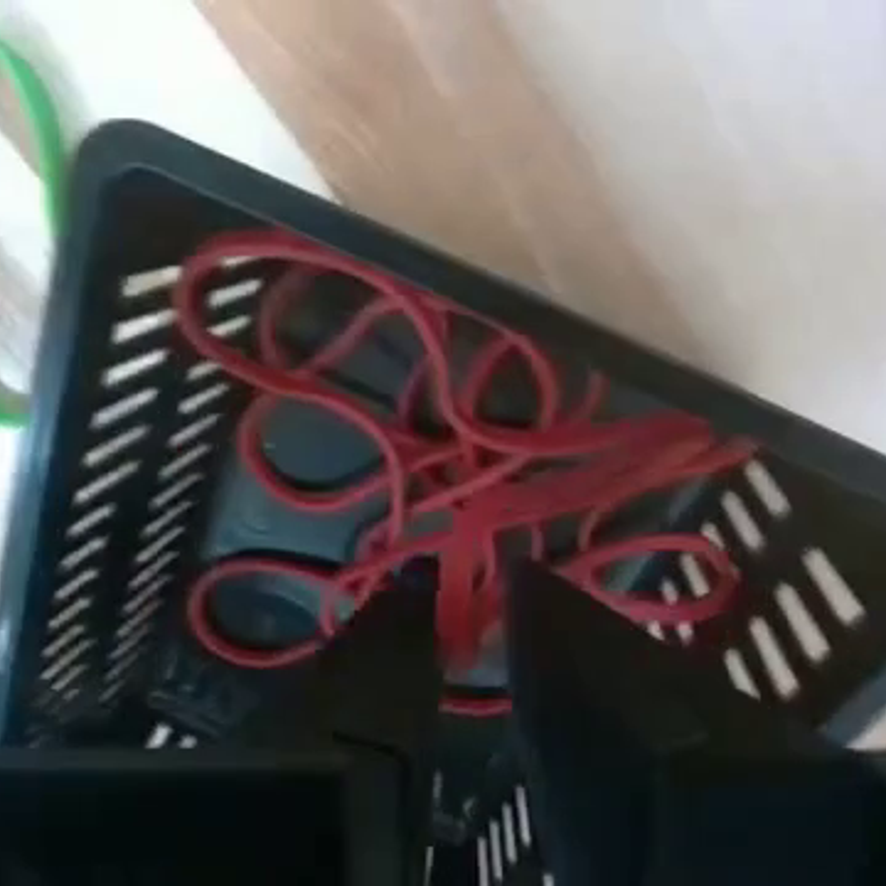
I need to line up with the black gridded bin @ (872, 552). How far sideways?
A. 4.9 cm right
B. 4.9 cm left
A. 4.9 cm right
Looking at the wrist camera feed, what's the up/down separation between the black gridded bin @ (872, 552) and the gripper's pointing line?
0.8 cm up
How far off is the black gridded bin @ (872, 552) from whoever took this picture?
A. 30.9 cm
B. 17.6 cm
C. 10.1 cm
C. 10.1 cm
